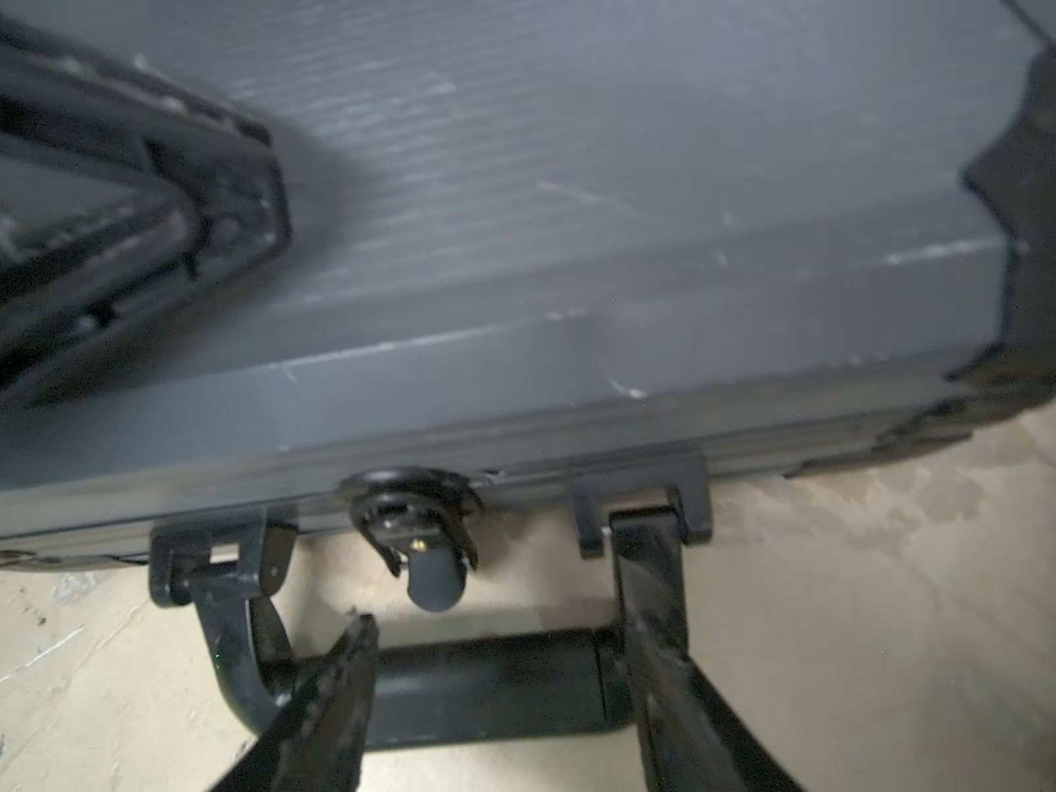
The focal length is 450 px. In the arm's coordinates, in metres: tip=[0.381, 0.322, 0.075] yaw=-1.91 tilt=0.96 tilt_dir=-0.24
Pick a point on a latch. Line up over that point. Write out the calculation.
Latch: pixel (420, 542)
Going straight down, the gripper lands at: (526, 646)
Error right in the picture ≈ -0.025 m
Error up in the picture ≈ 0.023 m
Picture right, in the arm's axes = (cos(yaw), sin(yaw)) = (cos(-1.91), sin(-1.91)) = (-0.333, -0.943)
Picture up, in the arm's axes = (-sin(yaw), cos(yaw)) = (0.943, -0.333)
Move = error right * picture right + error up * picture up = -0.025 * (-0.333, -0.943) + 0.023 * (0.943, -0.333) = (0.030, 0.016) m
Target = tip + move = (0.381, 0.322) + (0.030, 0.016) = (0.411, 0.338) m
Length of the move = sqrt(0.030^2 + 0.016^2) = 0.034 m
Lined up before moving (within 0.02 m)? 0.034 >= 0.02, so no
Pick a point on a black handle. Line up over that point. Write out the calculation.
Black handle: pixel (480, 686)
Going straight down, the gripper lands at: (526, 646)
Error right in the picture ≈ -0.014 m
Error up in the picture ≈ -0.009 m
Picture right, in the arm's axes = (cos(yaw), sin(yaw)) = (cos(-1.91), sin(-1.91)) = (-0.333, -0.943)
Picture up, in the arm's axes = (-sin(yaw), cos(yaw)) = (0.943, -0.333)
Move = error right * picture right + error up * picture up = -0.014 * (-0.333, -0.943) + (-0.009) * (0.943, -0.333) = (-0.004, 0.016) m
Target = tip + move = (0.381, 0.322) + (-0.004, 0.016) = (0.377, 0.338) m
Length of the move = sqrt((-0.004)^2 + 0.016^2) = 0.016 m
Lined up before moving (within 0.02 m)? 0.016 < 0.02, so yes
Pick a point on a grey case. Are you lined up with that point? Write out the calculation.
Grey case: pixel (565, 171)
Going straight down, the gripper lands at: (526, 646)
Error right in the picture ≈ 0.017 m
Error up in the picture ≈ 0.073 m
Picture right, in the arm's axes = (cos(yaw), sin(yaw)) = (cos(-1.91), sin(-1.91)) = (-0.333, -0.943)
Picture up, in the arm's axes = (-sin(yaw), cos(yaw)) = (0.943, -0.333)
Move = error right * picture right + error up * picture up = 0.017 * (-0.333, -0.943) + 0.073 * (0.943, -0.333) = (0.063, -0.040) m
Target = tip + move = (0.381, 0.322) + (0.063, -0.040) = (0.444, 0.282) m
Length of the move = sqrt(0.063^2 + (-0.040)^2) = 0.075 m
Lined up (within 0.02 m)? 0.075 >= 0.02, so no
